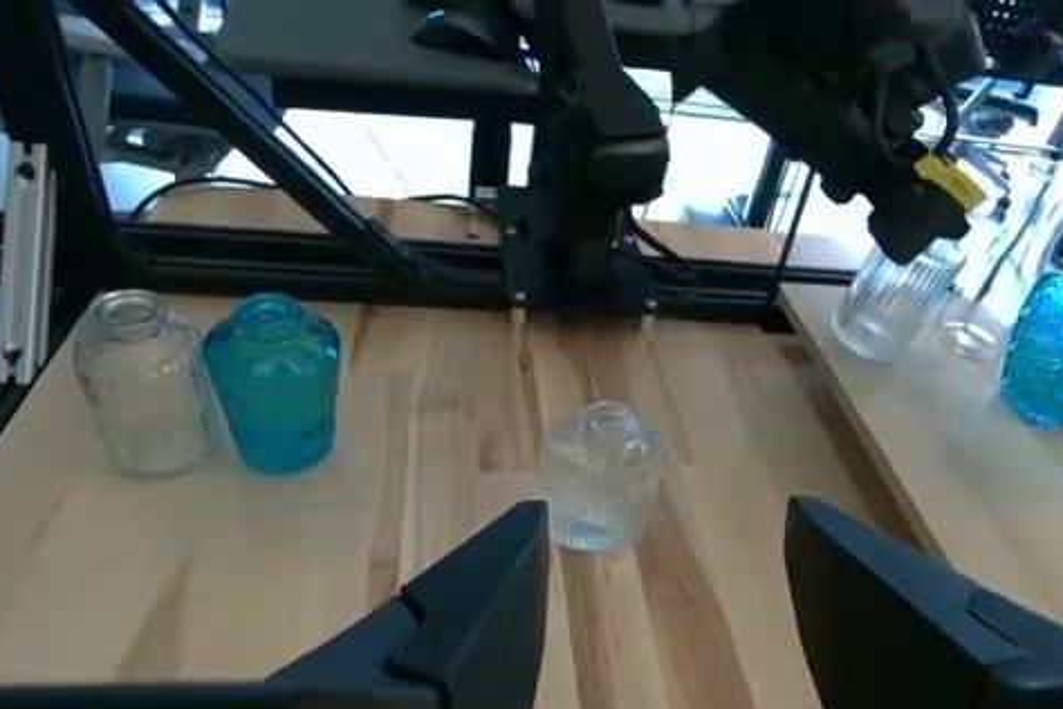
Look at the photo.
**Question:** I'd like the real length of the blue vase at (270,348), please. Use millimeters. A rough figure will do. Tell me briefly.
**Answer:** I'd guess 104 millimetres.

